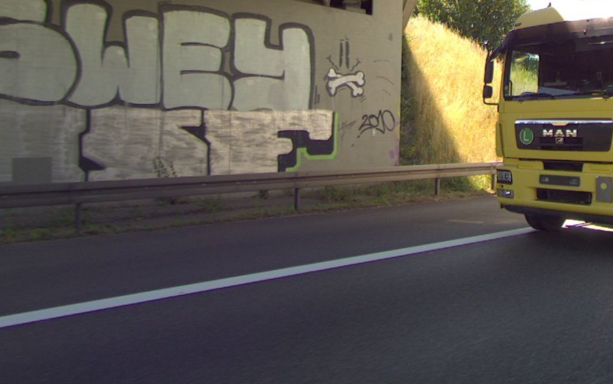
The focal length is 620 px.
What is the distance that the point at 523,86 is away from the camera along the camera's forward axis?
27.7 feet

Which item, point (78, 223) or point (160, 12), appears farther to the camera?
point (160, 12)

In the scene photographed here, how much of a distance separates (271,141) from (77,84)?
15.3ft

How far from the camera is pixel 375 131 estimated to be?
1706 cm

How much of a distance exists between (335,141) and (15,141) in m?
7.62

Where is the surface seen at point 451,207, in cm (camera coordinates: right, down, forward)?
(280, 28, 1179)

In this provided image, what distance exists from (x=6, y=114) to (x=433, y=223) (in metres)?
7.91

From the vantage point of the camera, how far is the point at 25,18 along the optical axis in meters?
11.6

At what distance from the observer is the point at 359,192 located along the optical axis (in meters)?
15.5

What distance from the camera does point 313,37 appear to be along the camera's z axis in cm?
1555

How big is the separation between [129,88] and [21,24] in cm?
229

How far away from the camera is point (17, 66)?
456 inches

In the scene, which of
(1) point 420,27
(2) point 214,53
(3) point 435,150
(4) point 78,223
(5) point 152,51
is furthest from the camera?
(1) point 420,27

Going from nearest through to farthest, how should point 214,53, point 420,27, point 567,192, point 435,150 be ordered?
point 567,192
point 214,53
point 435,150
point 420,27

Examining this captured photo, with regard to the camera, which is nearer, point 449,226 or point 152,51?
point 449,226

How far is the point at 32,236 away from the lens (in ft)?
29.3

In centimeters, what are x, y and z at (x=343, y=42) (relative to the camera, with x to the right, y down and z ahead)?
(99, -380, 1603)

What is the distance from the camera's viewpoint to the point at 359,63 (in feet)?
54.1

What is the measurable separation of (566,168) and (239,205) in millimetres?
7346

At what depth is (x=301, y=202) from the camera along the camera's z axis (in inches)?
542

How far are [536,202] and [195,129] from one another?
796 centimetres

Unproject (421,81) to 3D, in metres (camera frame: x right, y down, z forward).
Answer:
(4.55, -4.14, 23.74)

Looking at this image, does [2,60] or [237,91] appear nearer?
[2,60]
